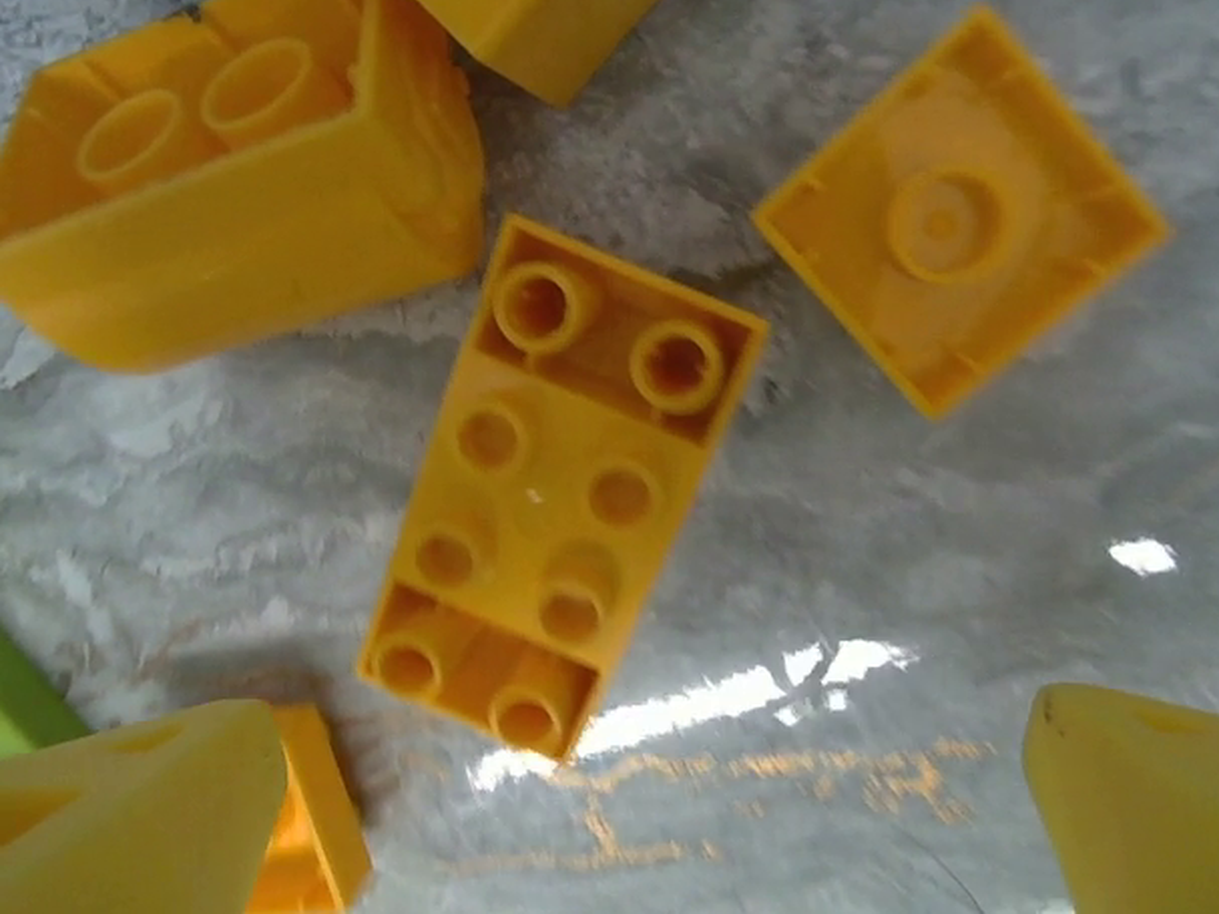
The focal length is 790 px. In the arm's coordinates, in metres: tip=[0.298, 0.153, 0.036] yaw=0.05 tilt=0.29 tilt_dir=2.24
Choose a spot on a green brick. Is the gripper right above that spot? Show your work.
Green brick: at (37, 722)
Where the gripper would land: (679, 638)
Gap right in the image: about -0.107 m
Gap up in the image: about -0.018 m
Image right, in the arm's axes = (cos(yaw), sin(yaw)) = (cos(0.05), sin(0.05)) = (0.999, 0.050)
Image up, in the arm's axes = (-sin(yaw), cos(yaw)) = (-0.050, 0.999)
Move = gap right * image right + gap up * image up = -0.107 * (0.999, 0.050) + (-0.018) * (-0.050, 0.999) = (-0.106, -0.023) m
New position = tip + move = (0.298, 0.153) + (-0.106, -0.023) = (0.192, 0.130) m
Distance to move = sqrt((-0.106)^2 + (-0.023)^2) = 0.108 m
Lined up (within 0.02 m)? 0.108 >= 0.02, so no
